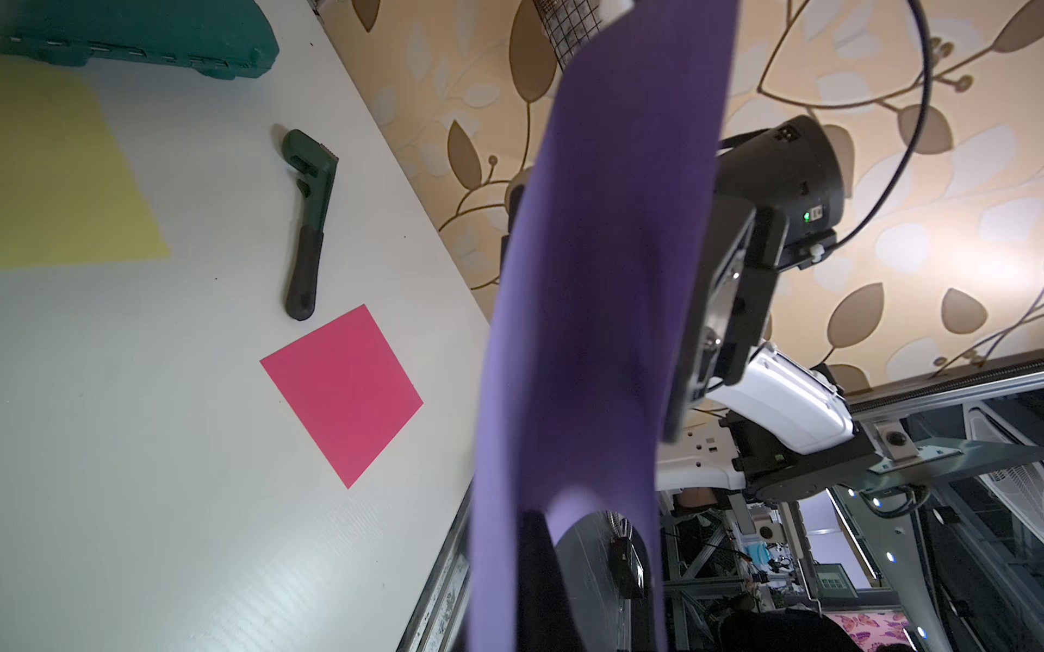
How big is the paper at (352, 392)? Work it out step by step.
True size ≈ 14.4 cm
Edge pixels: (311, 332), (387, 444)
Apparent size = √((387 - 311)² + (444 - 332)²) = 135 px
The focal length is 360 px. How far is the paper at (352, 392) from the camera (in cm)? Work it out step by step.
Depth = focal length · true size / apparent size = 360 · 14.4 / 135 = 38.4 cm
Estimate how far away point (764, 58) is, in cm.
50.7
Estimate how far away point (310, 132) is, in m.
0.477
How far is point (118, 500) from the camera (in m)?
0.235
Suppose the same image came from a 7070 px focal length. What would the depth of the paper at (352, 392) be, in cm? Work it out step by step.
Depth = focal length · true size / apparent size = 7070 · 14.4 / 135 = 754.1 cm
